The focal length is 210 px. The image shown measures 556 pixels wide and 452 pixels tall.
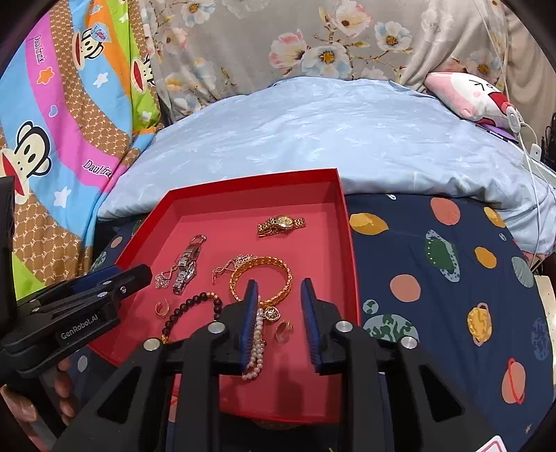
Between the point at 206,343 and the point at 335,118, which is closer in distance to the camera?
the point at 206,343

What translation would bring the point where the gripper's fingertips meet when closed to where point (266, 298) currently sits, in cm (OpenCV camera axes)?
(-1.2, 2.1, 5.7)

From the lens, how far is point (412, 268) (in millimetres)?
175

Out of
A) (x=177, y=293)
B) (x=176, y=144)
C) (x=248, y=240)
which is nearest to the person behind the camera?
(x=177, y=293)

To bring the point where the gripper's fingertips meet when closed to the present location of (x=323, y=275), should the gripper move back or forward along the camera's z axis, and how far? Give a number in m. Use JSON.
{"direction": "forward", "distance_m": 0.064}

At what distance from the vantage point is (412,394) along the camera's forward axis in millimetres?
41

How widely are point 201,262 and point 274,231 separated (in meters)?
0.091

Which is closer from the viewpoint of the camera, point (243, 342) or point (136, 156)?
point (243, 342)

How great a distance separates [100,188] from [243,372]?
1.817 ft

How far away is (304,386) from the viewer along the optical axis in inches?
4.92

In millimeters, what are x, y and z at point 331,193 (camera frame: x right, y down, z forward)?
(64, -50, 256)

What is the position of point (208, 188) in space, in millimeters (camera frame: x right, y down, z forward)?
(-95, -61, 273)

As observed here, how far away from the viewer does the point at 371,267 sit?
18.8 cm

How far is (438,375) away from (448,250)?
187 mm

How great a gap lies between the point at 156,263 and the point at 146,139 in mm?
601

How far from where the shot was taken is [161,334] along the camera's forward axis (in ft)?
0.560

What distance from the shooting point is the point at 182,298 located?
0.201 m

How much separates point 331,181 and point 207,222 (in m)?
0.171

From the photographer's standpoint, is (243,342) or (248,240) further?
(248,240)

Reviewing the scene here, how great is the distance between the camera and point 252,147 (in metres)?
0.371

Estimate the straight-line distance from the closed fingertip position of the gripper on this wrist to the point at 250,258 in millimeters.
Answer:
99

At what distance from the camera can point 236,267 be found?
218 mm

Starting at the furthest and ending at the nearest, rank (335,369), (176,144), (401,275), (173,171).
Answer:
1. (176,144)
2. (173,171)
3. (401,275)
4. (335,369)

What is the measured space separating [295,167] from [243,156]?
0.111m

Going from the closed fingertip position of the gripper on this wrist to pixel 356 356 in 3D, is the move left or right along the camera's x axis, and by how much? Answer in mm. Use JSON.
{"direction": "right", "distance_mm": 24}

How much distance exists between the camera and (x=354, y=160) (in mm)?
279

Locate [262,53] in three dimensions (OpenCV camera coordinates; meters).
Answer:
(-0.075, -0.793, 0.697)
